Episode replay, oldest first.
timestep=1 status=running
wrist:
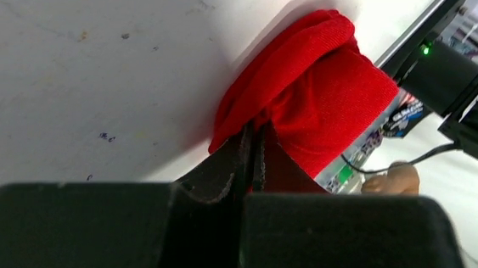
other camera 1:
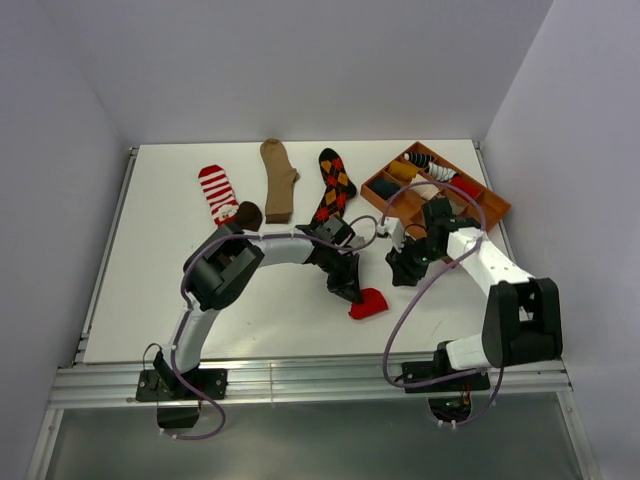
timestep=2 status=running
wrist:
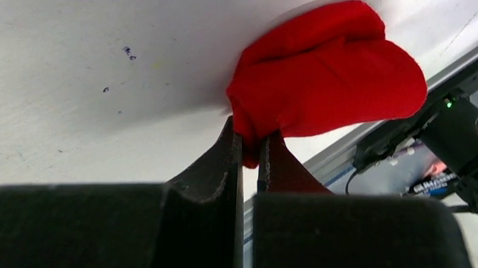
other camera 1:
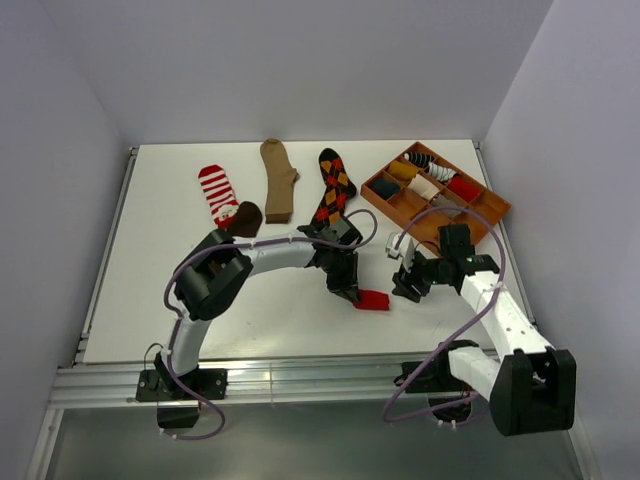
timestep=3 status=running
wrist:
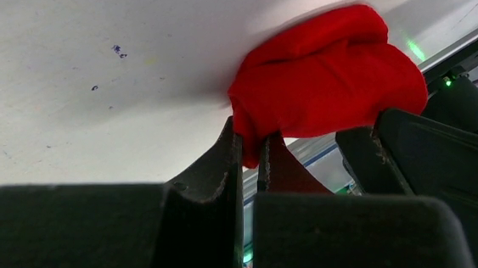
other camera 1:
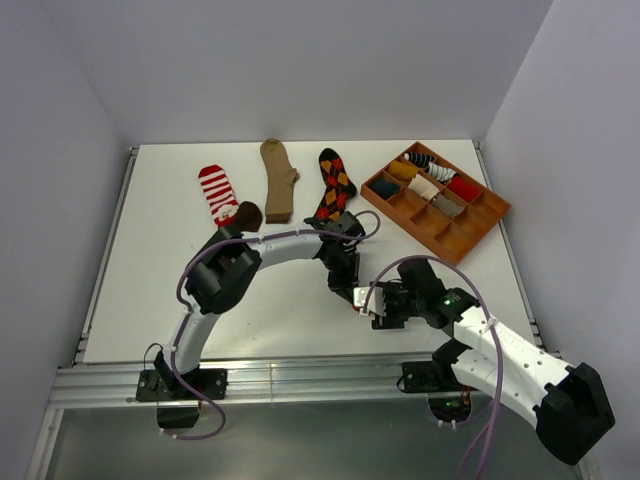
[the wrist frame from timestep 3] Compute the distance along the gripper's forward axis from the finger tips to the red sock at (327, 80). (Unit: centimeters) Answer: Around 0.5 cm to go.
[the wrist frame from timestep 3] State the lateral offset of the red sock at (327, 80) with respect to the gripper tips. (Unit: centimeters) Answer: Probably 2.8 cm to the right.
